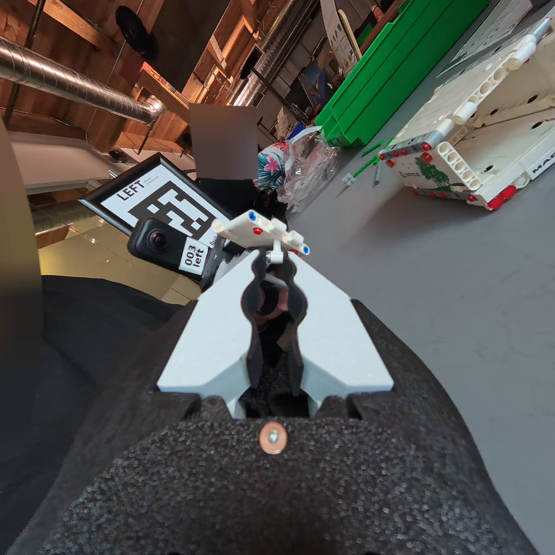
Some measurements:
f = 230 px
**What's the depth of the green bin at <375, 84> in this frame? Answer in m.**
0.417 m.

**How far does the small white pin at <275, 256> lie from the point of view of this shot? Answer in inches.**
5.7 in.

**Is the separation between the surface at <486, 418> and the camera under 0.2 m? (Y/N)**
Y.

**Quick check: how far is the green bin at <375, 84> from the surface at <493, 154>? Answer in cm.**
36.5 cm.

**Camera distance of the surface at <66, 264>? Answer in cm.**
203.6 cm.

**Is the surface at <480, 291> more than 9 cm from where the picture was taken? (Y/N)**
Y.

